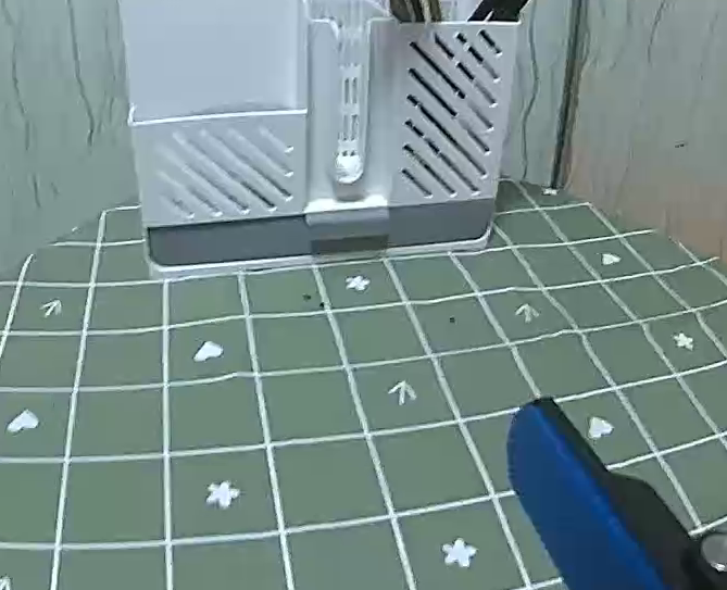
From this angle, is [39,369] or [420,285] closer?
[39,369]

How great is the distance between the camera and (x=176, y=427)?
0.32m

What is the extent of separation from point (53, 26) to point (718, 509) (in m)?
0.78

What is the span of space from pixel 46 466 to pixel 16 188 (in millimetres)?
638

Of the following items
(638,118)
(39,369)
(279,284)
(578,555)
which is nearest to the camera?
(578,555)

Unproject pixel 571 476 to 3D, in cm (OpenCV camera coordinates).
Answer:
(3.3, 2.8, 9.7)

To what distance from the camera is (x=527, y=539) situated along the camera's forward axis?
0.28 meters

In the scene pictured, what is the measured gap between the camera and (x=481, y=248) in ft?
1.55

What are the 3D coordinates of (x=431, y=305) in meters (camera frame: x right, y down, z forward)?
(0.043, 0.007, 0.413)

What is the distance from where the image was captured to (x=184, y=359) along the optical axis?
1.177ft

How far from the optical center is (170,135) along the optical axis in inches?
14.33

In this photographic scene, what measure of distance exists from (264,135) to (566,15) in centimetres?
48.8

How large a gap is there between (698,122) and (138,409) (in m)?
0.76

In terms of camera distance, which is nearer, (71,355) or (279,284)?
(71,355)

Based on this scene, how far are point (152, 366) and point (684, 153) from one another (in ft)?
2.40

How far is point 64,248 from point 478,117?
0.972ft

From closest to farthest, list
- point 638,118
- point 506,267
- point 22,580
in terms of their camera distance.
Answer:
point 22,580 < point 506,267 < point 638,118

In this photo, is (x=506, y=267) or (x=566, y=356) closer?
(x=566, y=356)

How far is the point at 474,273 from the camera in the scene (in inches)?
17.54

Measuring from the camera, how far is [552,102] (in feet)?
2.49

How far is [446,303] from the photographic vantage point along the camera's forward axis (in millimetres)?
416

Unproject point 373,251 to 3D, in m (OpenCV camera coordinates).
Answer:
(0.007, -0.029, 0.450)

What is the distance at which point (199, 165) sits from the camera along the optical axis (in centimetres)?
38.1
